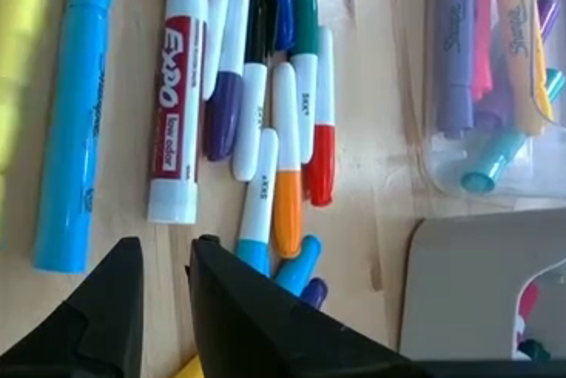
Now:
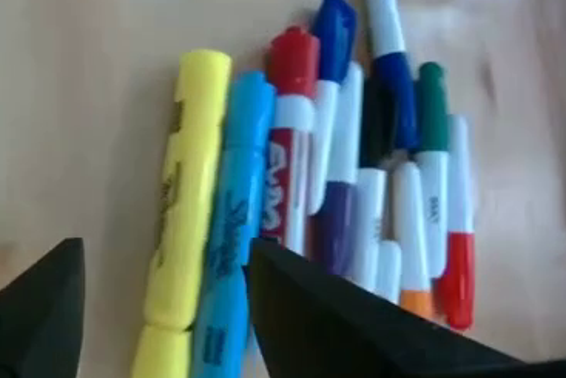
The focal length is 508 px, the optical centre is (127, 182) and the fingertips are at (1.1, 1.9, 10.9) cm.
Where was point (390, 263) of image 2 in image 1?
[270, 147]
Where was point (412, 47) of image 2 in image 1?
out of view
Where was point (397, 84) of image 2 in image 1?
out of view
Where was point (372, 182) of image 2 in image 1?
[256, 75]
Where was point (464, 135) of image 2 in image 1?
[331, 45]
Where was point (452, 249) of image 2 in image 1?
[318, 138]
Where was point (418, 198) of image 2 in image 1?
[293, 94]
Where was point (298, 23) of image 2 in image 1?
out of view
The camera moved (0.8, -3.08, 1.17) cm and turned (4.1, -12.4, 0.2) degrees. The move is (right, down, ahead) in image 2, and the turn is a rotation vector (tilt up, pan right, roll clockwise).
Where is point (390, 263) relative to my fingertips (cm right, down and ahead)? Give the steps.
Match in image 1: (270, 147)
Lens distortion: small
Without the rotation = (270, 147) rotated by (-4.1, 12.4, -0.2) degrees = (398, 181)
Disparity in y = 181 − 263 = -82 px
Pixels from centre = 181 − 182 = -1 px
Depth = (focal length × move down − pixels from centre × move ahead) / disparity = (508 × (-3.08) − (-1) × 1.17) / (-82) = (-1564.64 − (-1.17)) / (-82) = -1563.47 / (-82) = 19.1 cm
Right of the camera = (x − centre x) × depth / focal length = (390 − 127) × 19.1 / 508 = 9.9 cm
Down from the camera = (y − centre y) × depth / focal length = (263 − 182) × 19.1 / 508 = 3.0 cm
From the fingertips = (right, down, depth) − fingertips = (9.9, 3.0, 19.1) − (1.1, 1.9, 10.9) = (8.8, 1.1, 8.2) cm
Between the fingers? no
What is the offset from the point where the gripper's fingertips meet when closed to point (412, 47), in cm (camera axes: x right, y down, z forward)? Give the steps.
Match in image 1: out of view, so can't triangulate
Estimated depth ≈ 22.0 cm
Right of the camera ≈ 12.5 cm
Down from the camera ≈ -5.9 cm
From the fingertips = (right, down, depth) − fingertips = (12.5, -5.9, 22.0) − (1.1, 1.9, 10.9) = (11.4, -7.8, 11.1) cm
Between the fingers? no
